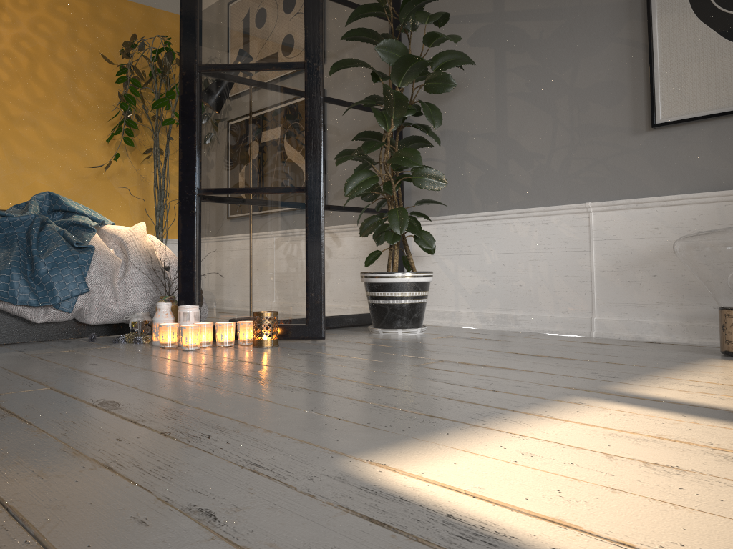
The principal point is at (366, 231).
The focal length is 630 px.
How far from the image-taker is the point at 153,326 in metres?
2.65

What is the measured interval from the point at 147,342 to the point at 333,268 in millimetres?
1029

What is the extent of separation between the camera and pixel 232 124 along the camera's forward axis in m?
2.80

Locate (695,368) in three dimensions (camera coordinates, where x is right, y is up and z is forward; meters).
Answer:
(0.99, -0.41, 1.90)

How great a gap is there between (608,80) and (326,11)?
151 cm

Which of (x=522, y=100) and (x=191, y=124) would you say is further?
(x=522, y=100)

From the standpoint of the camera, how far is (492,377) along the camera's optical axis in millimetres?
1795

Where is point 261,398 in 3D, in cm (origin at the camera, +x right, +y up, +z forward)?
(-25, -41, 153)

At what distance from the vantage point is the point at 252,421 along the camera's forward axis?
1.30 meters

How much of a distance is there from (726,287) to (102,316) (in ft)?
8.29

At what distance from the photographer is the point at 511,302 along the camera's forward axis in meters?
3.15

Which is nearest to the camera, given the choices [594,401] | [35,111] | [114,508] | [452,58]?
[114,508]

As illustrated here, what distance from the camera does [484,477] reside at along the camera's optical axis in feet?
3.06

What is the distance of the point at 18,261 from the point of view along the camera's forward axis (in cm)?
272

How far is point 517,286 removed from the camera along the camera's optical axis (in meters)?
3.13

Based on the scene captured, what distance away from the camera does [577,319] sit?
288 cm

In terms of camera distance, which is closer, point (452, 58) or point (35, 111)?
point (452, 58)

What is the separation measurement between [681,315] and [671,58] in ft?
3.45

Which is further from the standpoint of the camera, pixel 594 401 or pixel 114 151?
pixel 114 151

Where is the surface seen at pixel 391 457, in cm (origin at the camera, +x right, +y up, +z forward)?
(4, -37, 104)

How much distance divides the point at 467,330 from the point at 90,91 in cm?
377

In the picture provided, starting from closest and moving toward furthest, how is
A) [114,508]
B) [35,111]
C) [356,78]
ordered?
[114,508], [356,78], [35,111]

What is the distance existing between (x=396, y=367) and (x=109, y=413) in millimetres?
886
